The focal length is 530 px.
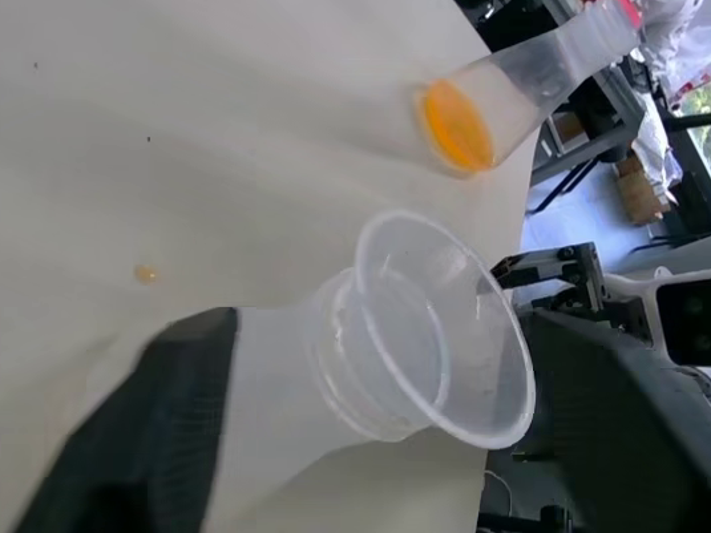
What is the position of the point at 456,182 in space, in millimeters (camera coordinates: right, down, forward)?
(81, -68, 433)

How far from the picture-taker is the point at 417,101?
0.441m

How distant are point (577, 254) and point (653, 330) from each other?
53 mm

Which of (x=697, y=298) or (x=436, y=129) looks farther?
(x=436, y=129)

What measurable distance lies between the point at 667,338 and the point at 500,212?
219 millimetres

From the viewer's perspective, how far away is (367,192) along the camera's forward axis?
14.03 inches

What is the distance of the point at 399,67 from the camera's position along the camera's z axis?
0.442 metres

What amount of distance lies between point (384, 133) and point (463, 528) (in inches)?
10.71

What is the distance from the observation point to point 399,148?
1.314 feet

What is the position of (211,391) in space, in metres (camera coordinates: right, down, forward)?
(-0.022, 0.019, 0.080)

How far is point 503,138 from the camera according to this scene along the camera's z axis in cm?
44.6

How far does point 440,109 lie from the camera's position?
17.30 inches

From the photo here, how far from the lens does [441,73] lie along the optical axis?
0.487 m

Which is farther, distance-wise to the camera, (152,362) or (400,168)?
(400,168)

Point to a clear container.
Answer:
[520, 81]

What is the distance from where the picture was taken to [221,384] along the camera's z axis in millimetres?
87

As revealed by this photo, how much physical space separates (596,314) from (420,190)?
6.48 inches
